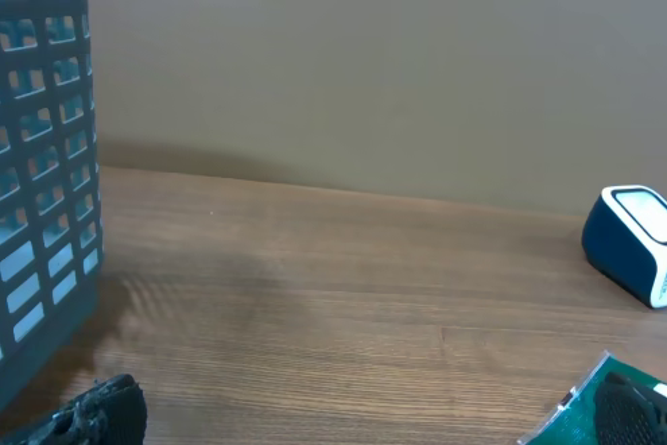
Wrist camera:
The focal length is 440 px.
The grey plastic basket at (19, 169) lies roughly 24.4 cm from the fingertips.
